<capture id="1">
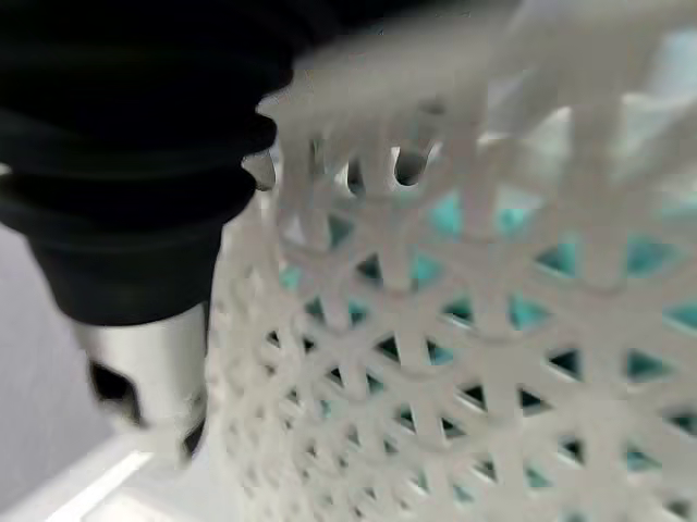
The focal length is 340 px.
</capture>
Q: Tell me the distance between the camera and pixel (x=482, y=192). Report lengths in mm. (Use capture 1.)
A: Approximately 74mm.
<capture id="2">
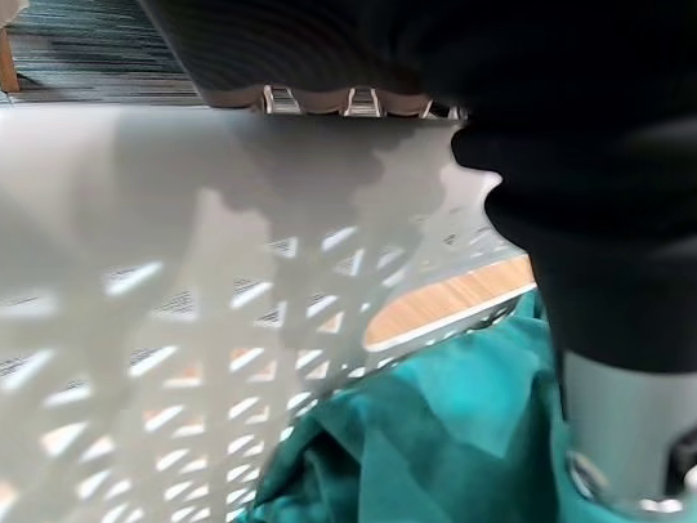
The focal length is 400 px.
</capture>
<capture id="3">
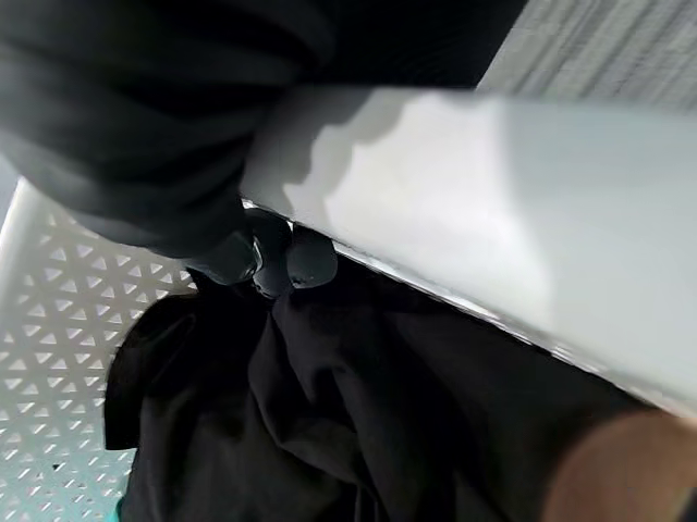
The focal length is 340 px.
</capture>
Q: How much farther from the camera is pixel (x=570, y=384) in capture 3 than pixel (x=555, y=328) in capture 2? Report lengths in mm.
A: 21mm.
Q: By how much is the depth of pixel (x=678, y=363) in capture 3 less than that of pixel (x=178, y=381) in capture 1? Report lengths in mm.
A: 42mm.
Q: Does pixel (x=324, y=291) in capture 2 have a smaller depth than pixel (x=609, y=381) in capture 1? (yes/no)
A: No.
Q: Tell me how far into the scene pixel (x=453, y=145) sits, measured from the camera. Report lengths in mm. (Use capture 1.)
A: Approximately 77mm.
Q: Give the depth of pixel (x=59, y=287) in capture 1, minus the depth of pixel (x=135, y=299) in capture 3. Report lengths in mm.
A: -97mm.
